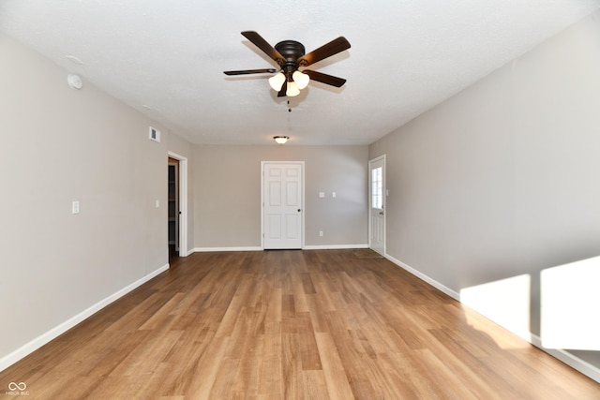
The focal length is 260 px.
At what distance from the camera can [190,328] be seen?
2.45m

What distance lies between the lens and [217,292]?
337 cm

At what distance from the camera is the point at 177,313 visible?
2.77m

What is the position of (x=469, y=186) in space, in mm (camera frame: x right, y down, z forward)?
(1863, -145, 2879)

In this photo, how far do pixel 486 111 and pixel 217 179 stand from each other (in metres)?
5.01

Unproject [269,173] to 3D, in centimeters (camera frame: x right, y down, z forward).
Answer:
(-70, -60, 602)

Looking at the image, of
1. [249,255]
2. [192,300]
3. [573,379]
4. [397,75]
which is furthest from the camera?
[249,255]

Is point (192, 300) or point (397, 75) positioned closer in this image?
point (397, 75)

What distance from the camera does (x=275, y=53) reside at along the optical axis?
6.06 ft

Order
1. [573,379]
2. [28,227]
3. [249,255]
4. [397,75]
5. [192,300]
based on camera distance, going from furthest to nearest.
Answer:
1. [249,255]
2. [192,300]
3. [397,75]
4. [28,227]
5. [573,379]

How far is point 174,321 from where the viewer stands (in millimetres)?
2576

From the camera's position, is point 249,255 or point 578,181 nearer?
point 578,181

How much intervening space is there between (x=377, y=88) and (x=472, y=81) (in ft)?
3.16

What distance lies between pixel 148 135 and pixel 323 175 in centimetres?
359

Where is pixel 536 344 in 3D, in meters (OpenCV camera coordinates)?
(1.91, 1.17, 2.11)

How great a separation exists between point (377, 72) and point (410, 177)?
2.16 metres

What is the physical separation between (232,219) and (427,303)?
4289mm

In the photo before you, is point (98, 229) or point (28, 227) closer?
point (28, 227)

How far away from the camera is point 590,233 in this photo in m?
1.75

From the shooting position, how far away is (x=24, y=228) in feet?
6.68

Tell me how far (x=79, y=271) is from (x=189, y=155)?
138 inches

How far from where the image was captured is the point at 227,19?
5.86 feet

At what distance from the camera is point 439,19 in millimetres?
1787
